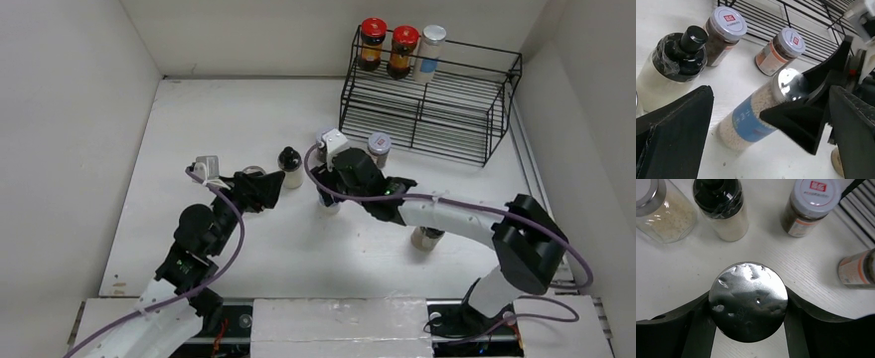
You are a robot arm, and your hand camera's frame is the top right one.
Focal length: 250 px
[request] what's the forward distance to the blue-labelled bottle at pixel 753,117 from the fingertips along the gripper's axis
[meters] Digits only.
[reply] 0.060
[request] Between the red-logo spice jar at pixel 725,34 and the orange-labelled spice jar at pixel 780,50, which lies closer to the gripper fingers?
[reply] red-logo spice jar
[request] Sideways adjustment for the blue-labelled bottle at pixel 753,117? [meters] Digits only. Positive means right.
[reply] -0.027
